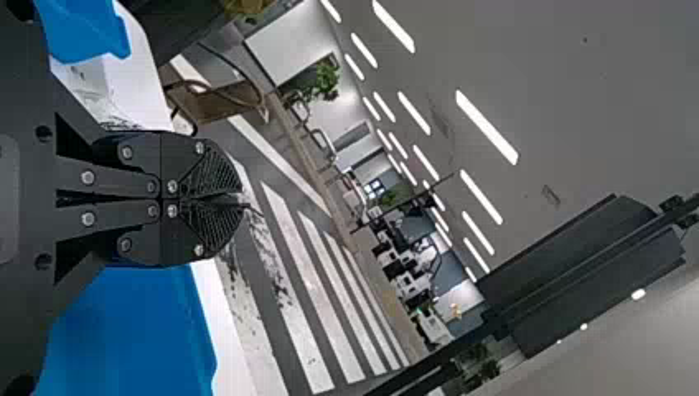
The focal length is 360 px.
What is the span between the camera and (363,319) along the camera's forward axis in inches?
180.88

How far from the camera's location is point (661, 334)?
1.740 m

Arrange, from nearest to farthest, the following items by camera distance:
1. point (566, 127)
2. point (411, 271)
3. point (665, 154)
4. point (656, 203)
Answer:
point (665, 154), point (656, 203), point (566, 127), point (411, 271)

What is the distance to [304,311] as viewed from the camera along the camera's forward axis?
2.866 metres

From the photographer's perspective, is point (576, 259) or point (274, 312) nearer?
point (576, 259)

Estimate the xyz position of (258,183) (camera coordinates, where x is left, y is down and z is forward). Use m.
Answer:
(1.018, -0.130, 3.758)

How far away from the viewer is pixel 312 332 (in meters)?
2.780

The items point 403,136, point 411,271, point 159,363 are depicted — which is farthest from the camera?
point 411,271

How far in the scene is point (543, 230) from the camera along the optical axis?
485.1 cm

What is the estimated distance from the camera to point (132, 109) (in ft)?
1.877

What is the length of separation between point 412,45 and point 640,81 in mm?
3674

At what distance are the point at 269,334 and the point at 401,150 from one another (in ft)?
19.109

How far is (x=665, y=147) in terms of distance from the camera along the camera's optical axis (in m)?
2.240

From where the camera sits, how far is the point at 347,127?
7.443 m

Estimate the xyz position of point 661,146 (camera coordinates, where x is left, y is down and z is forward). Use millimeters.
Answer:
(-1955, -321, 2261)

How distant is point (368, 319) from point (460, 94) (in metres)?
3.261

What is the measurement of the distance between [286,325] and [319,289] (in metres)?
1.127

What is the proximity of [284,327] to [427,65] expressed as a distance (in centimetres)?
427.4

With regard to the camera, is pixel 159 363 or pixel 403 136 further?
pixel 403 136

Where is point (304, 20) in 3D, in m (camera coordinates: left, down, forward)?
(0.961, -3.317, 6.724)

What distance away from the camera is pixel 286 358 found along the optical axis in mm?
2180

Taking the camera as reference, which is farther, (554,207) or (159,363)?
(554,207)

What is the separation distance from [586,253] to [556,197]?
294.1 centimetres
